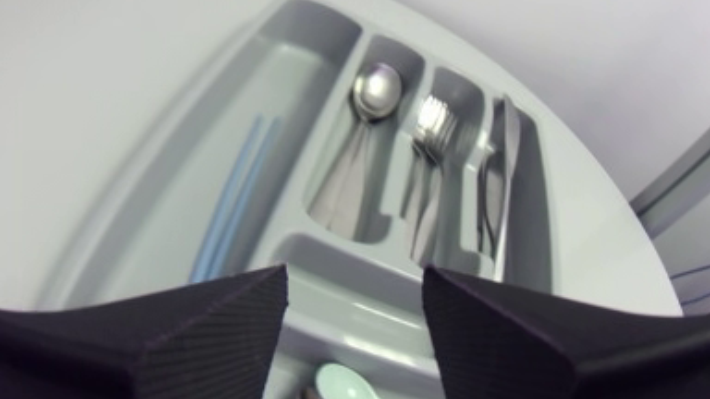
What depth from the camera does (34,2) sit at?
288mm

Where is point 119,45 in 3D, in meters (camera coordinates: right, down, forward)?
(-0.205, -0.129, 0.304)

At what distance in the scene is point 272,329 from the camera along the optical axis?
11.5 centimetres

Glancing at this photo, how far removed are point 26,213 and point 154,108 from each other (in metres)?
0.13

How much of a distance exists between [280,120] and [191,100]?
0.10 metres

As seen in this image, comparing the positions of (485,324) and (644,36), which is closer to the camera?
(485,324)

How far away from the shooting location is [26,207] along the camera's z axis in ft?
0.65

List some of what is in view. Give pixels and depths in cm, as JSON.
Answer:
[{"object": "spoon", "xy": [374, 91], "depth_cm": 36.4}, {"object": "grey organizer", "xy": [195, 132], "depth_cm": 25.9}, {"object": "knife", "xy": [511, 137], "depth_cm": 36.5}, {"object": "fork", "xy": [431, 130], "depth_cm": 37.7}]

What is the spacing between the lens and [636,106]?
635mm

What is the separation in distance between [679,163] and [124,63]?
2.215ft

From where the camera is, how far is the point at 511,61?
0.64 meters

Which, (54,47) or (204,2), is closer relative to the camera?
(54,47)

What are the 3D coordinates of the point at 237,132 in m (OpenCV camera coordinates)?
(-0.087, -0.049, 0.300)

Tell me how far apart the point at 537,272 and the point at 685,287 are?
35.14 inches

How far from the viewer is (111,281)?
19.6 cm

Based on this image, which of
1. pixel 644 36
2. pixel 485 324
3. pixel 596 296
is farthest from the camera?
pixel 644 36

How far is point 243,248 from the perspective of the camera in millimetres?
243

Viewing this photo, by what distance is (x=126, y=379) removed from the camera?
0.05 meters
